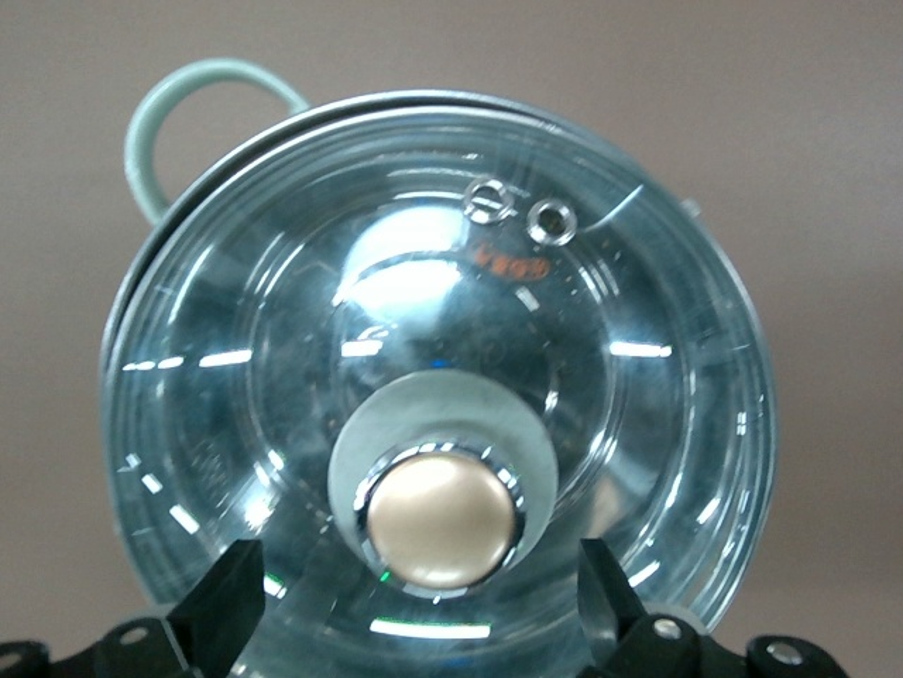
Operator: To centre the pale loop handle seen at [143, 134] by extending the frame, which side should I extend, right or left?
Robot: left
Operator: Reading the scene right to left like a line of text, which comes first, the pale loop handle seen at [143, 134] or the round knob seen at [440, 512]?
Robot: the round knob
